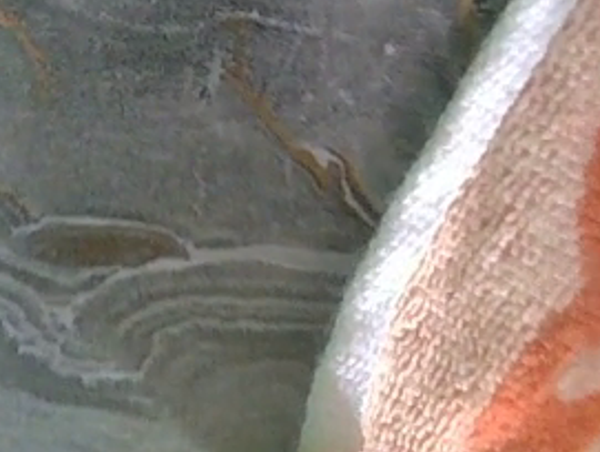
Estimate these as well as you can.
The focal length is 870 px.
(1) Estimate the camera's range to the spot at pixel (x=415, y=255).
Solution: Measured from the camera, the spot at pixel (x=415, y=255) is 3.5 inches away.
(2) Does the spot at pixel (x=452, y=178) lie beyond 2 inches of the camera?
Solution: Yes
(3) Say the depth of the spot at pixel (x=408, y=269).
Solution: The photo places the spot at pixel (x=408, y=269) at a depth of 3.5 inches.
(4) Need depth of the spot at pixel (x=355, y=335) from the camera.
Solution: In this image, the depth of the spot at pixel (x=355, y=335) is roughly 3.6 inches.
(5) Let me know the depth of the spot at pixel (x=570, y=273).
Solution: Relative to the camera, the spot at pixel (x=570, y=273) sits at a depth of 3.7 inches.
(6) How far does the spot at pixel (x=337, y=242) lie from the point of view of this shot?
Solution: The spot at pixel (x=337, y=242) lies at roughly 3.7 inches from the camera.
(7) What's the camera depth reading for the spot at pixel (x=308, y=393)?
Solution: The spot at pixel (x=308, y=393) sits 3.9 inches from the camera.
